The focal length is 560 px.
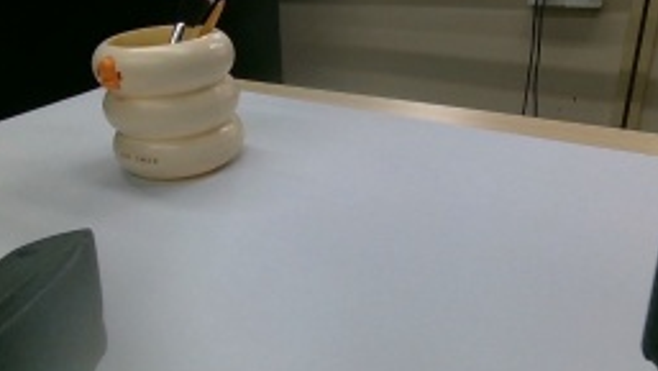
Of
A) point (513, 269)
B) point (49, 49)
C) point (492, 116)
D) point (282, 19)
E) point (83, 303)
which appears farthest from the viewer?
point (282, 19)

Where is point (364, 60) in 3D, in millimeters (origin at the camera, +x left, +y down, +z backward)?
(-112, -392, -1766)

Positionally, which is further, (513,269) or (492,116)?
(492,116)

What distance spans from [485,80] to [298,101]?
3.686 feet

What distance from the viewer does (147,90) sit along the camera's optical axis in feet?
1.25

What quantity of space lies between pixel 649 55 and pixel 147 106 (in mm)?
1348

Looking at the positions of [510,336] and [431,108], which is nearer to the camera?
[510,336]

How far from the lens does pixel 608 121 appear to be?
1458 mm

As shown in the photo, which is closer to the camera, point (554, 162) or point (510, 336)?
point (510, 336)

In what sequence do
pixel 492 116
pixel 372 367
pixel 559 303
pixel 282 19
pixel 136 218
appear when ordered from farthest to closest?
pixel 282 19 > pixel 492 116 > pixel 136 218 > pixel 559 303 > pixel 372 367

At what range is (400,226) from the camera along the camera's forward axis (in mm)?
337

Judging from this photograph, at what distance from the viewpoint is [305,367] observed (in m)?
0.23

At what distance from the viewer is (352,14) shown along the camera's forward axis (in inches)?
67.95

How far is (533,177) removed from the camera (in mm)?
385

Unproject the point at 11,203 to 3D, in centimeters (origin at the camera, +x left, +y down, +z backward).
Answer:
(23.3, 1.3, -40.3)

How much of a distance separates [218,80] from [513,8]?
1248 millimetres

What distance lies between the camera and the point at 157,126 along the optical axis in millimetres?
392

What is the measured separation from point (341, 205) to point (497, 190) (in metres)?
0.10

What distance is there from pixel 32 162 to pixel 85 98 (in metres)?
0.19

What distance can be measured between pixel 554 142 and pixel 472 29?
118.9 centimetres

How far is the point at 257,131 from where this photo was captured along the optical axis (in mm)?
501

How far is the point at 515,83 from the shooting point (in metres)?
1.53

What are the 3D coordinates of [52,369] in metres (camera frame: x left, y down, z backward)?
(0.036, 0.024, -0.071)
